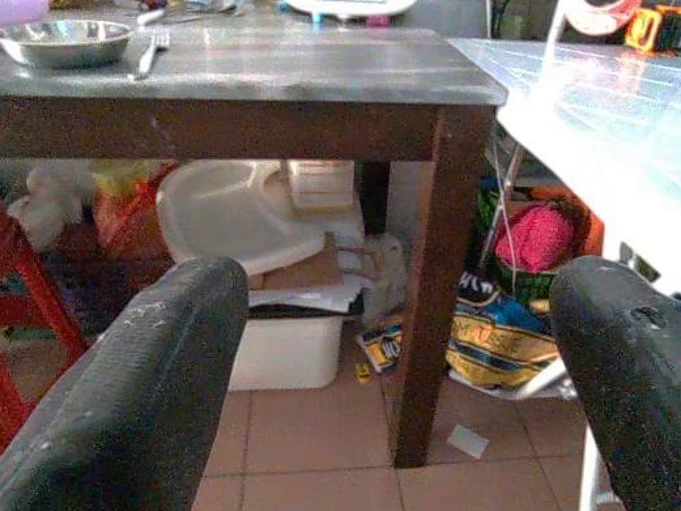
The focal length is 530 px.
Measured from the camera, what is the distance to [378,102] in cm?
56.5

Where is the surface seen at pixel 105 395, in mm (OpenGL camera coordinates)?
(-27, -16, -62)

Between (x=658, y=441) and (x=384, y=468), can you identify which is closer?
(x=658, y=441)

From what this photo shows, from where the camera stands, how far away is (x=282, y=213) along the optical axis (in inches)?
45.75

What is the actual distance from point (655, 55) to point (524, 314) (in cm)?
47.4

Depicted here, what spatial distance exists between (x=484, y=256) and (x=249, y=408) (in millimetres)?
589

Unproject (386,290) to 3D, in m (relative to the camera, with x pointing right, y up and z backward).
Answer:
(0.097, -0.075, -1.128)

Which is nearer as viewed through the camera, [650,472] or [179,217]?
[650,472]

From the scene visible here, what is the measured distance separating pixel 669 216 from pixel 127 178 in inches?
41.64

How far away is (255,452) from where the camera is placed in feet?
3.328

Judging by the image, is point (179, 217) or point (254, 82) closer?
point (254, 82)

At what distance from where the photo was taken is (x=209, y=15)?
35.27 inches

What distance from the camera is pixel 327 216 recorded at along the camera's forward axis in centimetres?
117.4

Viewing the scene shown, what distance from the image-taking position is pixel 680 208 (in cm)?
32.0

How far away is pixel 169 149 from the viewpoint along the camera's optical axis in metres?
0.606

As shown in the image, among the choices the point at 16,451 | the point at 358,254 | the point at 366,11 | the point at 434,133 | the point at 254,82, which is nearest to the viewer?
the point at 16,451

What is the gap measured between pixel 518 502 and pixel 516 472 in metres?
0.062

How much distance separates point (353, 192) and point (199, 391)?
1.135m

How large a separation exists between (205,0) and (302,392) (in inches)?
30.89

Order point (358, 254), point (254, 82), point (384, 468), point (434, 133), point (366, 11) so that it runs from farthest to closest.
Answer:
point (358, 254) → point (384, 468) → point (366, 11) → point (434, 133) → point (254, 82)

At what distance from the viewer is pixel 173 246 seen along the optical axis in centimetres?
104.9

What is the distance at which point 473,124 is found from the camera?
23.55 inches

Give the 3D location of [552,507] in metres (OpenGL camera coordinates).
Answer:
(0.379, -0.453, -0.925)
